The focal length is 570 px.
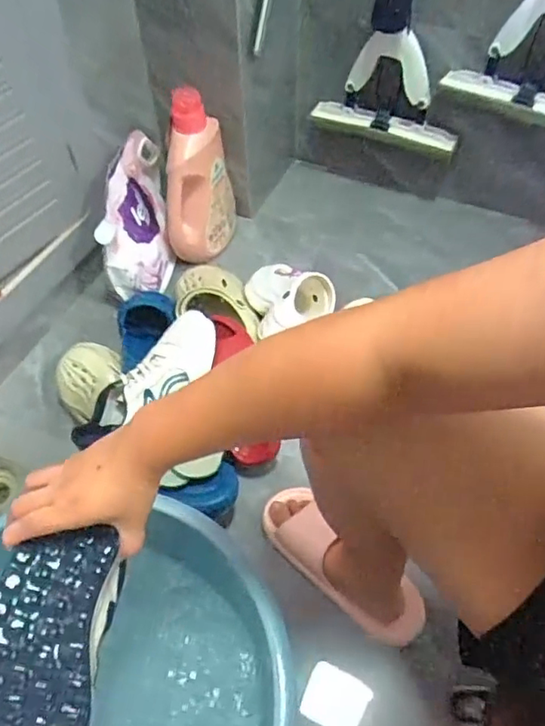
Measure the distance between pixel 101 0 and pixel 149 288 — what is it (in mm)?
497

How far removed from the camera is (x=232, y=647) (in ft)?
2.364

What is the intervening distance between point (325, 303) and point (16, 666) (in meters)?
0.730

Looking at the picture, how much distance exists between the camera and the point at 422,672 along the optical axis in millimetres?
729

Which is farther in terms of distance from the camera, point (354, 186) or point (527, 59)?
point (354, 186)

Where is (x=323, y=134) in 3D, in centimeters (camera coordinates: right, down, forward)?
(11.5, -51.4, 127.9)

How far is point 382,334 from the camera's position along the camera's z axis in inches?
13.00

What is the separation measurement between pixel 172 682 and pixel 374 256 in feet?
2.970

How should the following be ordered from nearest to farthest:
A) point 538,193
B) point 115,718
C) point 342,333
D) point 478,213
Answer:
point 342,333, point 115,718, point 538,193, point 478,213

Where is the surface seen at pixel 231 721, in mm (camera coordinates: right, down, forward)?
(-49, 427, 676)

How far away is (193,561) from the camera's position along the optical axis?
2.523 ft

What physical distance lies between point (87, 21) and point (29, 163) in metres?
0.286

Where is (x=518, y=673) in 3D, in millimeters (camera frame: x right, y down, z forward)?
(241, 304, 556)

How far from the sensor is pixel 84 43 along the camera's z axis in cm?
105.2

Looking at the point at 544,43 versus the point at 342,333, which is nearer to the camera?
the point at 342,333

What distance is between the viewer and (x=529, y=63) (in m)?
1.043

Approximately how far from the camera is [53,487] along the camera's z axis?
48.4 centimetres

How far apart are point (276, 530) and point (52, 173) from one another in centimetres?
71.6

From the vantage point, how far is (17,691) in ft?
1.400

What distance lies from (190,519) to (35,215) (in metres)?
0.624

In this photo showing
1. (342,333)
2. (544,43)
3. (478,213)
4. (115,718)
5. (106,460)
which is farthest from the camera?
(478,213)

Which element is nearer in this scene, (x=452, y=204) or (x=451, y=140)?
(x=451, y=140)

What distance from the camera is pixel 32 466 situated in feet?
3.135
